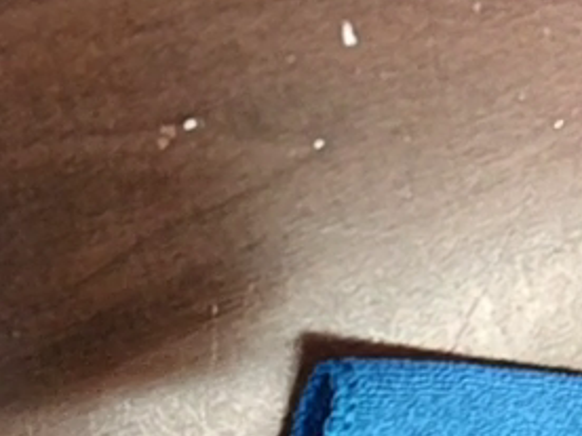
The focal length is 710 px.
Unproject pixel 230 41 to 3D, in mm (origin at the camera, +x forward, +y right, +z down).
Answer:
(126, -11, -32)

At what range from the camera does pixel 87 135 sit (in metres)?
0.123

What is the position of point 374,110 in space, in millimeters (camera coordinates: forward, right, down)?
(135, 16, -21)

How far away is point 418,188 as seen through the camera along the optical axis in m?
0.140

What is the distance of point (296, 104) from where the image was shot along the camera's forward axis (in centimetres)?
13.1

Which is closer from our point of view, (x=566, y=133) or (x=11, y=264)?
(x=11, y=264)

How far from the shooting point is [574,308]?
15.6 cm

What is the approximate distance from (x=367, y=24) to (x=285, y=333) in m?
0.062

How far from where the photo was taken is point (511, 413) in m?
0.149

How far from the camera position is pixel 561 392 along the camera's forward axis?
0.152 meters

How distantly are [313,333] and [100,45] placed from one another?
6.9cm

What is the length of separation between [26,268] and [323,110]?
0.063m

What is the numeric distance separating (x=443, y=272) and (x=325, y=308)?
2.6 cm

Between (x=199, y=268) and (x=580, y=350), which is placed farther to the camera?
(x=580, y=350)

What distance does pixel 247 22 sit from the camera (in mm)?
126

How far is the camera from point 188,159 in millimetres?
128

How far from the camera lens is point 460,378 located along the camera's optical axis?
5.67 inches

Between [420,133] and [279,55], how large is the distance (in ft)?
0.106

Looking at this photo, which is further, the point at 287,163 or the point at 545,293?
the point at 545,293

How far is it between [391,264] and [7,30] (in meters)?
0.086

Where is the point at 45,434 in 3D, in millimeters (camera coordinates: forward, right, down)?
(131, -48, 44)
